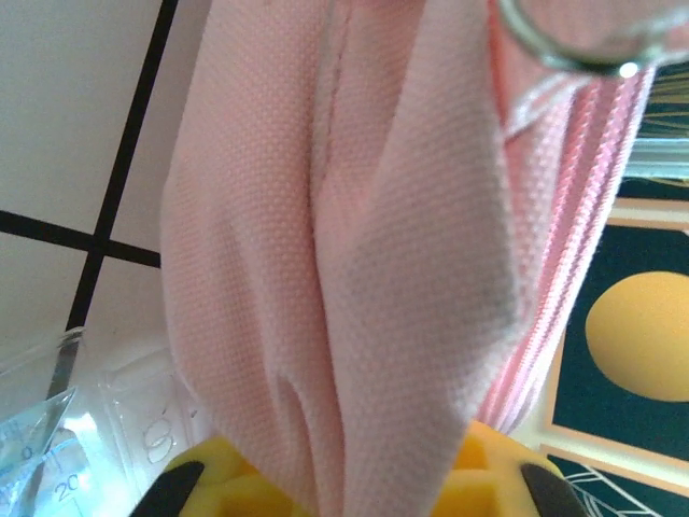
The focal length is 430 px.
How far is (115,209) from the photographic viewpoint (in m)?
0.097

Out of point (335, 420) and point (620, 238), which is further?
point (620, 238)

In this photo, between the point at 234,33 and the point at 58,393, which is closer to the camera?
the point at 234,33

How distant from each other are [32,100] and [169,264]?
42mm

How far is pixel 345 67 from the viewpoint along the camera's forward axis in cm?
6.3

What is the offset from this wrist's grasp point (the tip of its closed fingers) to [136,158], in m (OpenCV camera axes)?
(-0.050, -0.058, 0.006)

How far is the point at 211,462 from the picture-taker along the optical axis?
64 mm

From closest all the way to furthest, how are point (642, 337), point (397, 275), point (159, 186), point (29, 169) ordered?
point (397, 275) → point (29, 169) → point (159, 186) → point (642, 337)

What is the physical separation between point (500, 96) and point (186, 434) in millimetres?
123

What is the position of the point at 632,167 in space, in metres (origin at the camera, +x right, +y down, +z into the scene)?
(0.434, -0.140, 0.630)

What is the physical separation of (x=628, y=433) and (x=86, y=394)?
0.692 m

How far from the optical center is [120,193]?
97mm

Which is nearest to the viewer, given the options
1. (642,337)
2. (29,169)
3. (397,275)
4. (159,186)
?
(397,275)

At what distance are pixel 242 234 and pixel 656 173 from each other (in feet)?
2.432

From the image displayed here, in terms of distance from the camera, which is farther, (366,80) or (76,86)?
(76,86)

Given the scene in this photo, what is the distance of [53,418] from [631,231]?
73.2 centimetres

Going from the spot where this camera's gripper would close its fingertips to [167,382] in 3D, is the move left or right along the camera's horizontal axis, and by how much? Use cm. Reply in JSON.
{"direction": "left", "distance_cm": 5.0}

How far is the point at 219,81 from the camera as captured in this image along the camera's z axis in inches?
2.72

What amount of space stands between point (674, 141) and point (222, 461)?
748 mm

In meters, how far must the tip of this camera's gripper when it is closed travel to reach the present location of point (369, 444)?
0.035

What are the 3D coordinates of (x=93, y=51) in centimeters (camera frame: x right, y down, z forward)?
(-5.2, -4.3, 8.7)

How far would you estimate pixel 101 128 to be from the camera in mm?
91

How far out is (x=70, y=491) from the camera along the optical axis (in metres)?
0.097

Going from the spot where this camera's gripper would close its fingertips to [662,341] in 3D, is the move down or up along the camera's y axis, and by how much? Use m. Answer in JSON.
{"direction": "down", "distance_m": 0.078}

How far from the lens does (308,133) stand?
0.211 feet

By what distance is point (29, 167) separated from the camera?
0.080m

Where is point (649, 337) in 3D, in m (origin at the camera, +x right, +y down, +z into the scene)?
(0.431, 0.107, 0.591)
